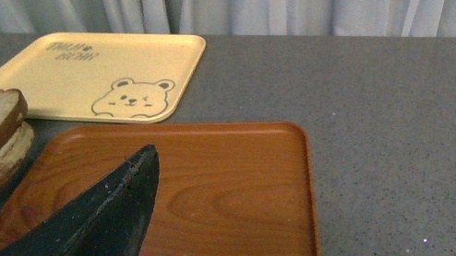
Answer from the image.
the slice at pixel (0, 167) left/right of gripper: Left.
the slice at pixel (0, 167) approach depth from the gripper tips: 7 inches.
